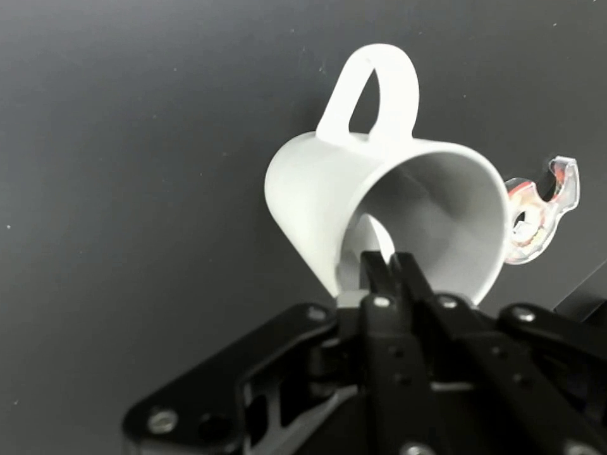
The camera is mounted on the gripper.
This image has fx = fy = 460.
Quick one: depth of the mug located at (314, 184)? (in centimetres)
About 21.0 cm
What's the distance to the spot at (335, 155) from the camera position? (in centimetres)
About 21.5 cm
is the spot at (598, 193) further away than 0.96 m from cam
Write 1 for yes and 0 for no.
0
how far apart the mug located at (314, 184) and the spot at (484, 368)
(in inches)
About 5.1 in
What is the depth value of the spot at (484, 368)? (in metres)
About 0.093 m
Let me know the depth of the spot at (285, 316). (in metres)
About 0.120 m
